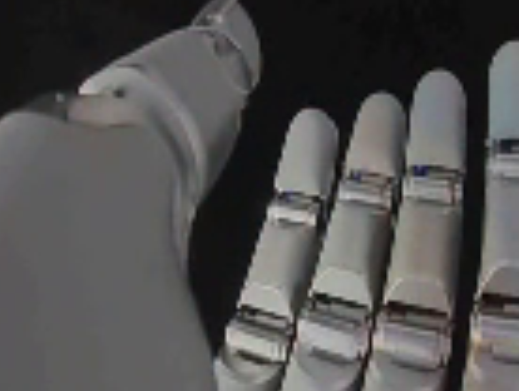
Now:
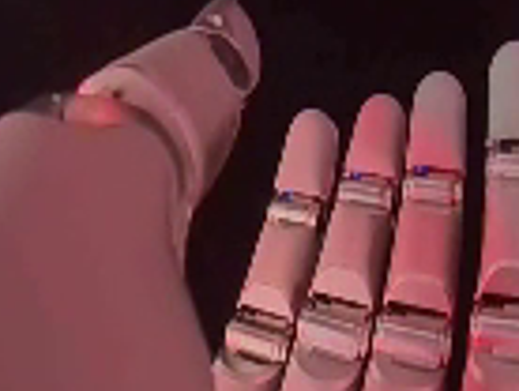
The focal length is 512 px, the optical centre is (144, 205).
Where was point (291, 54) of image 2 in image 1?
[290, 52]
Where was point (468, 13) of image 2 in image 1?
[453, 30]
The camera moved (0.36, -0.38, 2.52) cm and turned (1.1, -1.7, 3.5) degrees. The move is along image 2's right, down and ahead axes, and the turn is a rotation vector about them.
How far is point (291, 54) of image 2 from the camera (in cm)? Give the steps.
In image 1: (290, 52)
Lens distortion: too large to triangulate
Estimated depth ≈ 62.6 cm
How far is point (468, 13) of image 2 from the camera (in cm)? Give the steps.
In image 1: (453, 30)
Lens distortion: too large to triangulate
Estimated depth ≈ 55.3 cm
